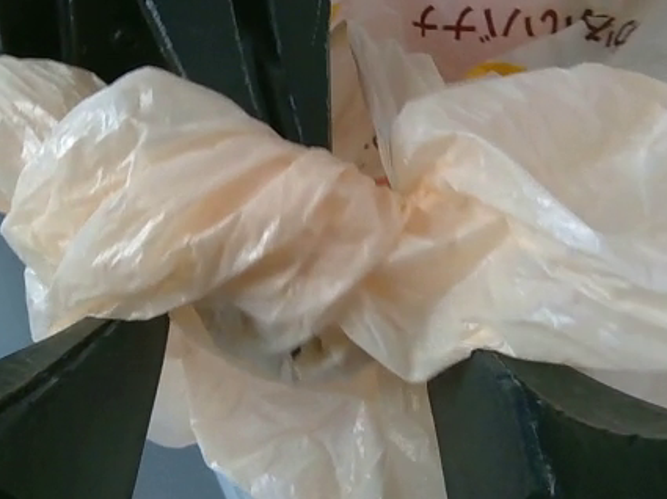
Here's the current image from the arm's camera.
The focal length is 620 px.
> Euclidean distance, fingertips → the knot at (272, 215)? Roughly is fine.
About 5 cm from the knot at (272, 215).
